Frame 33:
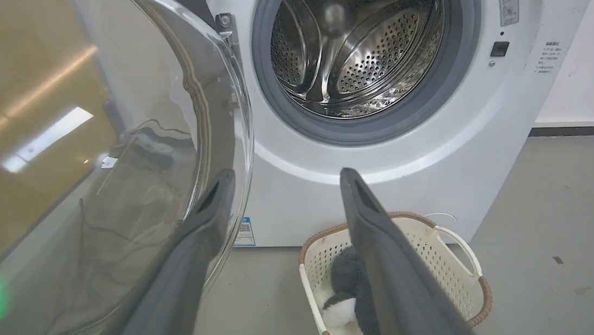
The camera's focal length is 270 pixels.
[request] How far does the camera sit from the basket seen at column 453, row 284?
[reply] 50.7 cm.
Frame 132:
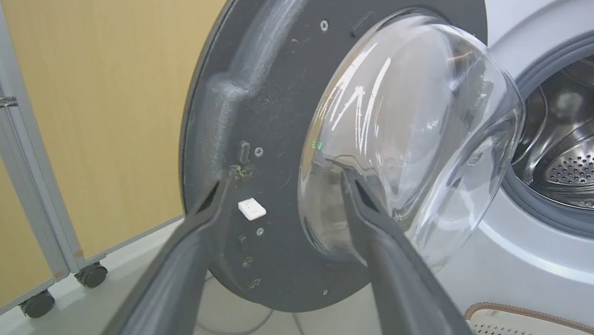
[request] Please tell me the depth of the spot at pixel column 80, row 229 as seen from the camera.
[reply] 63.2 cm.
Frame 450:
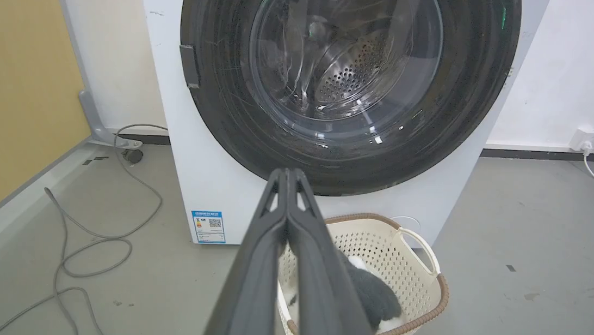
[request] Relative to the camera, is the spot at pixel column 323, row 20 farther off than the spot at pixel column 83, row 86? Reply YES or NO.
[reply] NO.
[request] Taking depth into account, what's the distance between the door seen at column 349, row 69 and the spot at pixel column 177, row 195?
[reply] 67.5 cm.
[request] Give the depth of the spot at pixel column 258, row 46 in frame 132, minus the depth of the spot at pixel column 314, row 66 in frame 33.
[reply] -59.9 cm.
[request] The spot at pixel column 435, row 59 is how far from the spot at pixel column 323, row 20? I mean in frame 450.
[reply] 19.8 cm.
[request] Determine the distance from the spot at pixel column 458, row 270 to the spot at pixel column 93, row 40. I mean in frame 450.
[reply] 133.8 cm.
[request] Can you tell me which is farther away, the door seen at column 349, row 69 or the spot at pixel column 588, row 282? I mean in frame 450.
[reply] The spot at pixel column 588, row 282.
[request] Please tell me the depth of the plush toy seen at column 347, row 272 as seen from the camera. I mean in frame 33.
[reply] 53.9 cm.
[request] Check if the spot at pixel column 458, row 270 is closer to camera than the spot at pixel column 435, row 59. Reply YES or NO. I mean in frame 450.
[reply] NO.
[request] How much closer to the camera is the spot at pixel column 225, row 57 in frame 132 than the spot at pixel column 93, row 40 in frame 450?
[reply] 68.4 cm.
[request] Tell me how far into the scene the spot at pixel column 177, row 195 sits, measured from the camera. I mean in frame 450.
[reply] 86.5 cm.
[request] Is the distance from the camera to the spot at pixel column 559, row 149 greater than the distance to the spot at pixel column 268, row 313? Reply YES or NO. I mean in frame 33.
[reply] YES.
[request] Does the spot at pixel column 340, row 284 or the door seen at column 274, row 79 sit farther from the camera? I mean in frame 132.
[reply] The spot at pixel column 340, row 284.
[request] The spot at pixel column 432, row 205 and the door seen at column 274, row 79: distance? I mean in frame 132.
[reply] 19.9 cm.
